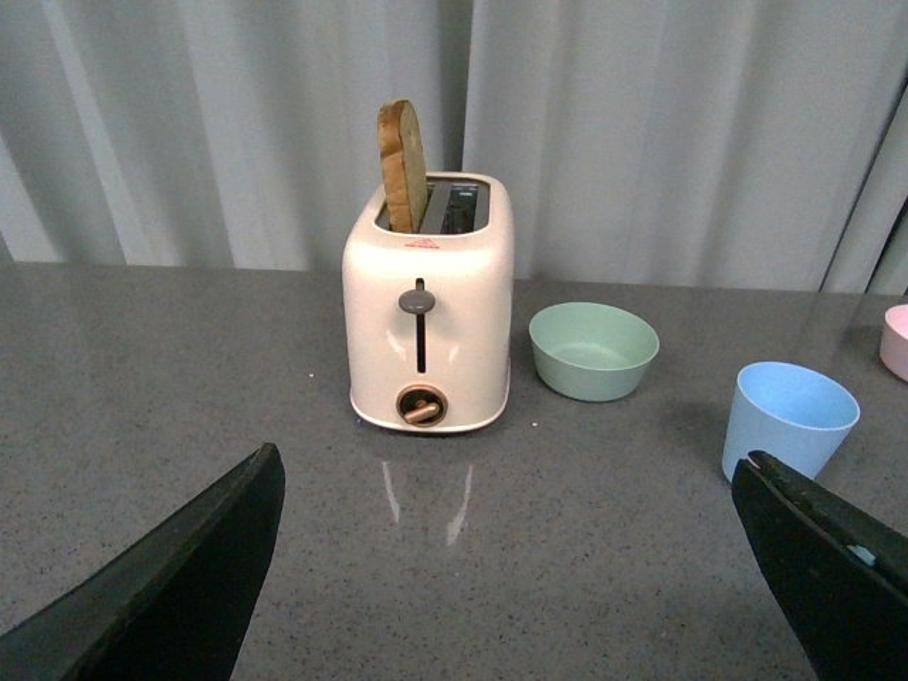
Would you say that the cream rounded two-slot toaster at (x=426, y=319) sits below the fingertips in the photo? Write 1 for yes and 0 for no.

0.

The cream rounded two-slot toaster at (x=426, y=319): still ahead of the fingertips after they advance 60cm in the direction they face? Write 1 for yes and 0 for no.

0

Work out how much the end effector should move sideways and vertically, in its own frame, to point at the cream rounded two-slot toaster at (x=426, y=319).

The in-plane displacement from the gripper axis to the cream rounded two-slot toaster at (x=426, y=319) amounts to 27mm to the left and 108mm down.

